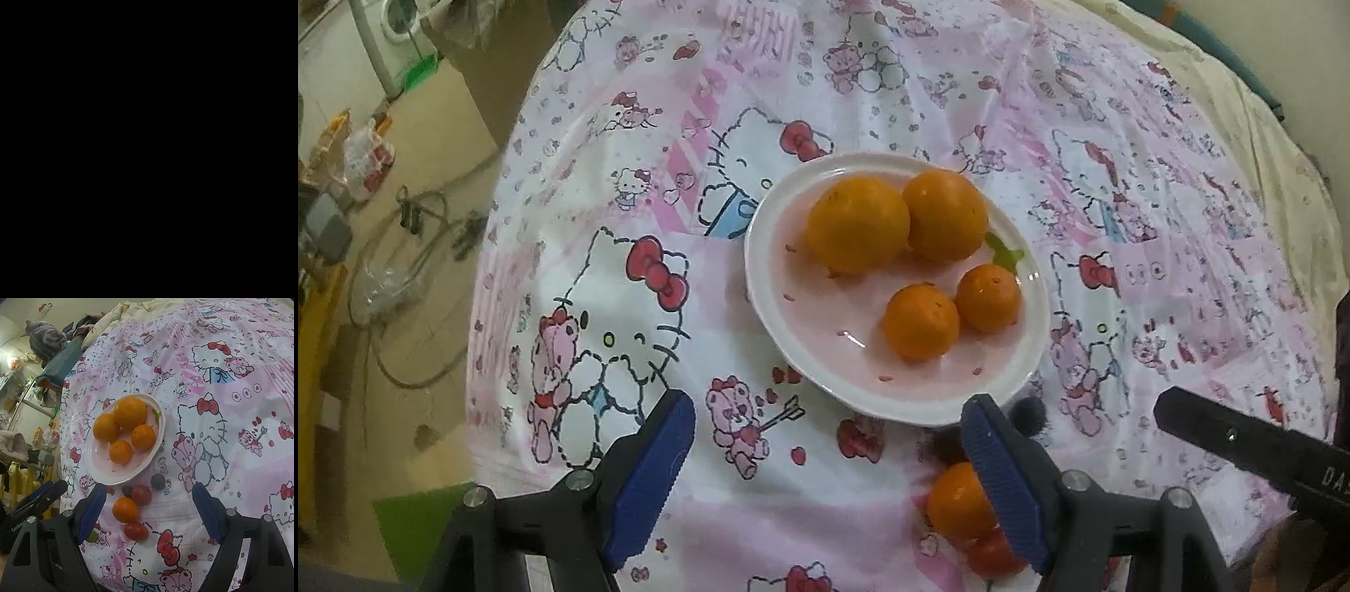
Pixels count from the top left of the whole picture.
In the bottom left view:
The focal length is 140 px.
Input: Before I do anything, I need to know how wide the dark grape at (157, 481) is. (Unit: inches) Roughly is fine. Answer in JSON.
Output: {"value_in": 1}
Input: Find the depth of the plate at (100, 465). (Unit: inches) Roughly is fine. Answer in JSON.
Output: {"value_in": 11}
Input: Could you work out the distance between the dark grape at (157, 481) and the plate at (100, 465) in inches? Roughly is fine. Answer in JSON.
Output: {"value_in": 5}
